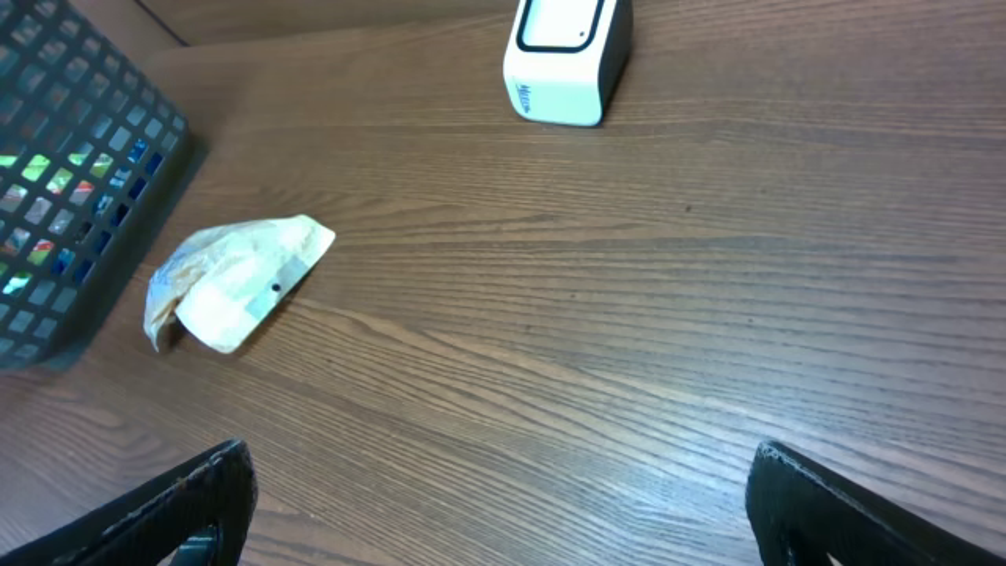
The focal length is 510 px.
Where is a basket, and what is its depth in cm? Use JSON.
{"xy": [96, 143], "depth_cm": 55.0}
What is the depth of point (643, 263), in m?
0.380
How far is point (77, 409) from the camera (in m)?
0.551
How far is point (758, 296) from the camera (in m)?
0.338
